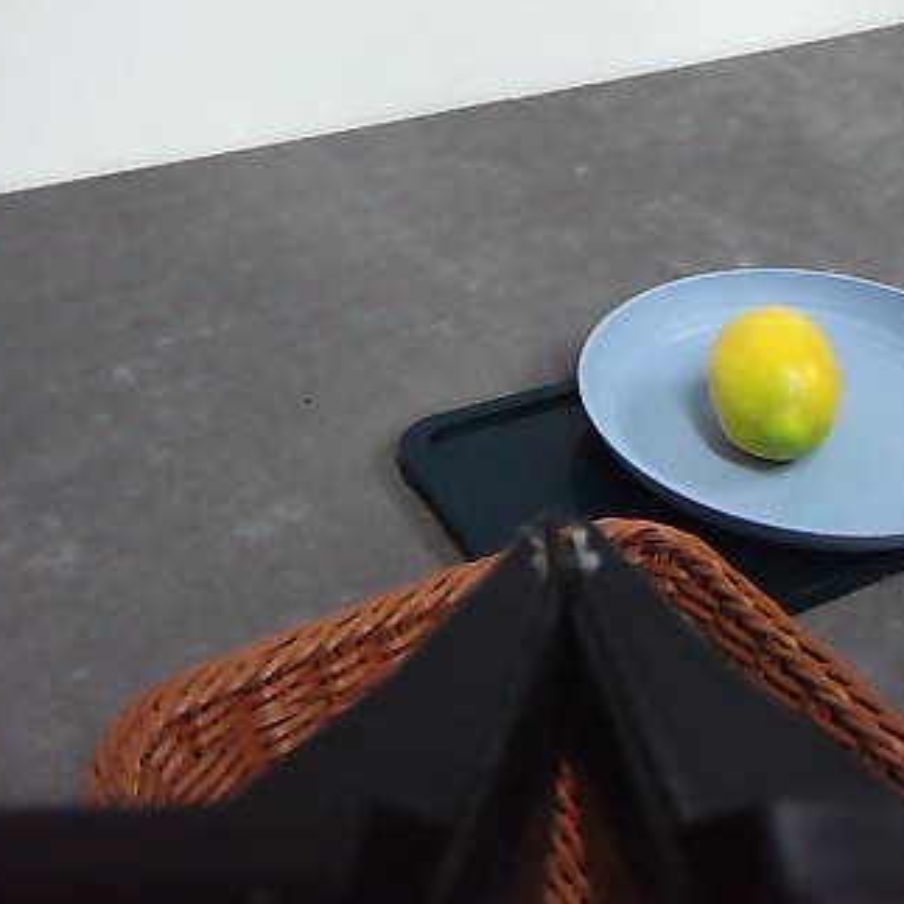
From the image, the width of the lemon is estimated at 54 millimeters.
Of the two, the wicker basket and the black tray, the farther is the black tray.
